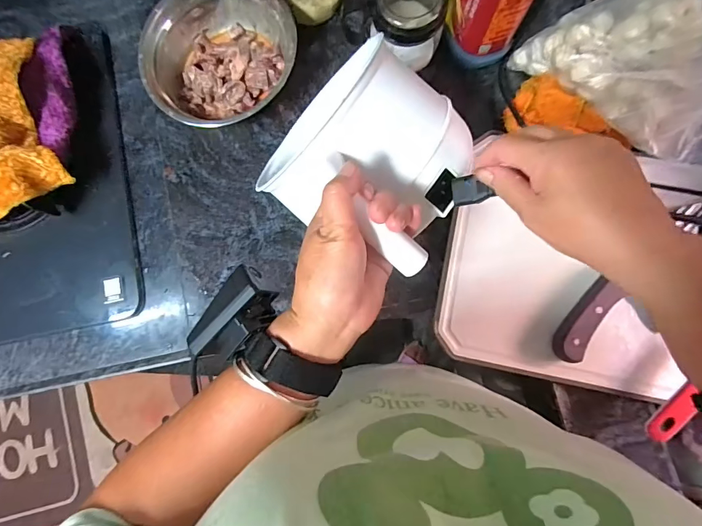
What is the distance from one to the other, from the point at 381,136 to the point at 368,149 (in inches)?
0.53

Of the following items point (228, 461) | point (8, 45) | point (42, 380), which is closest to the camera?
point (228, 461)

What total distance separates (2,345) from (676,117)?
2.609ft

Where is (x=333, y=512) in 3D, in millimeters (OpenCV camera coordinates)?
(-9, 110, 179)

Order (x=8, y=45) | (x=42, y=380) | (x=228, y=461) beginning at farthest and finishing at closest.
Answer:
(x=42, y=380)
(x=8, y=45)
(x=228, y=461)

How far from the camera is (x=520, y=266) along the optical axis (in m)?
0.46

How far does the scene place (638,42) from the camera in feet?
1.31

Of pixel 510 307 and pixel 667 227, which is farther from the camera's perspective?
pixel 510 307

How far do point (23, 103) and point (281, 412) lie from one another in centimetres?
45.5

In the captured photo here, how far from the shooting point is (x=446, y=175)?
0.34 meters

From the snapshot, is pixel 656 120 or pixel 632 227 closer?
pixel 632 227

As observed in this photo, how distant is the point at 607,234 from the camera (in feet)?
0.82

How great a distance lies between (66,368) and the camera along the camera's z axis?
18.57 inches

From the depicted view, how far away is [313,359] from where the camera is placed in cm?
26.2

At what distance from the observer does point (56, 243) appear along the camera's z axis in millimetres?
476

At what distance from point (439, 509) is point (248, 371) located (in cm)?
13.1

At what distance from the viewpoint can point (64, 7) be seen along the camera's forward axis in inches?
20.18

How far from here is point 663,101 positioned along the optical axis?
0.42 m

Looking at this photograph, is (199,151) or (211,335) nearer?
(211,335)

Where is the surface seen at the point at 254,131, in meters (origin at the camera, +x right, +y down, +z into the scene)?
(-0.123, -0.165, 0.498)

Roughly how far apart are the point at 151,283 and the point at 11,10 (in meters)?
0.44

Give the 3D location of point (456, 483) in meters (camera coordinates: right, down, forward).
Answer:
(0.055, 0.117, 0.222)

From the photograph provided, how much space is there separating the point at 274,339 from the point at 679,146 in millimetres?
448
